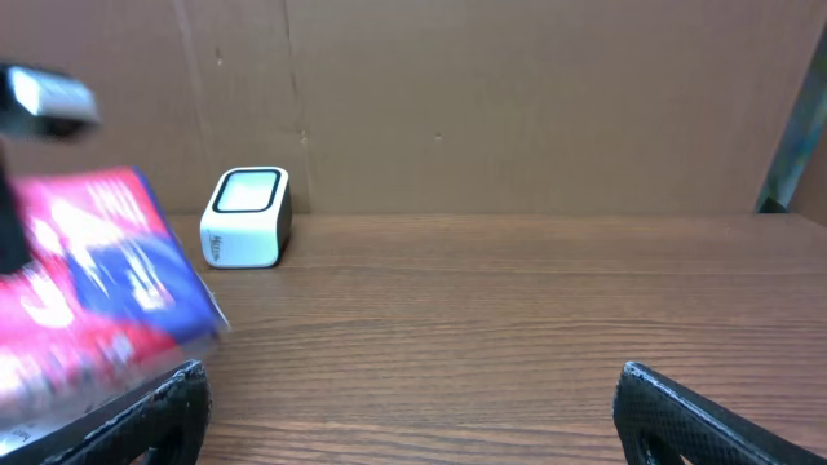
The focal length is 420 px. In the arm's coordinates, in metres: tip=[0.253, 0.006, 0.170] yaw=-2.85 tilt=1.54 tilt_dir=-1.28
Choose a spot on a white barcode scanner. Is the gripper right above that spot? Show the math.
White barcode scanner: at (248, 213)
Spot straight below the gripper: below the image
Error right in the image ≈ -0.196 m
Error up in the image ≈ 0.379 m
Image right, in the arm's axes = (cos(yaw), sin(yaw)) = (cos(-2.85), sin(-2.85)) = (-0.958, -0.287)
Image up, in the arm's axes = (-sin(yaw), cos(yaw)) = (0.287, -0.958)
Move = error right · image right + error up · image up = -0.196 · (-0.958, -0.287) + 0.379 · (0.287, -0.958) = (0.297, -0.307) m
Target = tip + move = (0.253, 0.006) + (0.297, -0.307) = (0.550, -0.301) m
Distance to move = √(0.297² + (-0.307)²) = 0.427 m
Lined up (within 0.02 m)? 0.427 ≥ 0.02, so no
